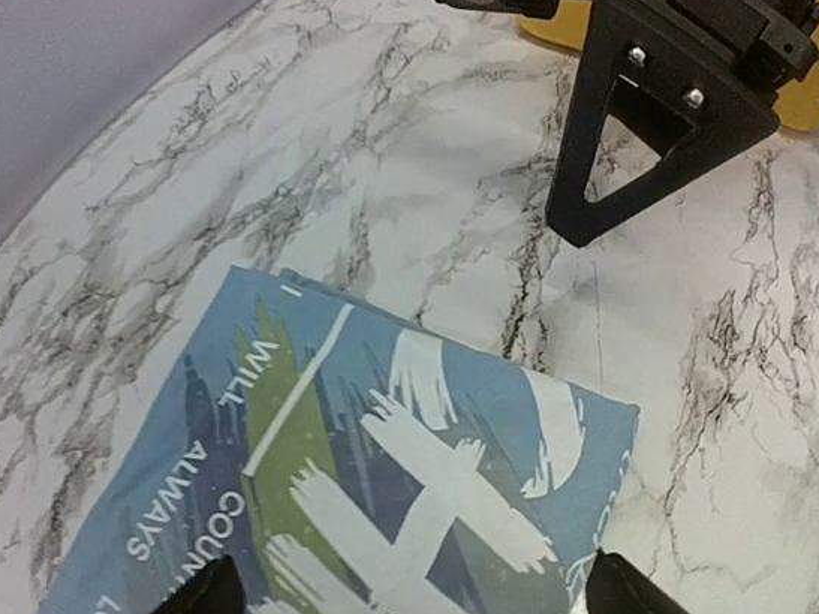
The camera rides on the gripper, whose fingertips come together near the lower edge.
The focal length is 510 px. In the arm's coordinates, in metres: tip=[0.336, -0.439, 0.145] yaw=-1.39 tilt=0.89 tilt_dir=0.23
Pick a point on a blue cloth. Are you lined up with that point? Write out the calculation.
Blue cloth: at (405, 488)
Where the gripper would land, going straight down: (434, 573)
Offset right in the image ≈ -0.012 m
Offset up in the image ≈ 0.036 m
Image right, in the arm's axes = (cos(yaw), sin(yaw)) = (cos(-1.39), sin(-1.39)) = (0.180, -0.984)
Image up, in the arm's axes = (-sin(yaw), cos(yaw)) = (0.984, 0.180)
Move = offset right × image right + offset up × image up = -0.012 × (0.180, -0.984) + 0.036 × (0.984, 0.180) = (0.033, 0.018) m
Goal = tip + move = (0.336, -0.439) + (0.033, 0.018) = (0.369, -0.421) m
Length of the move = √(0.033² + 0.018²) = 0.038 m
Lined up (within 0.02 m)? 0.038 ≥ 0.02, so no
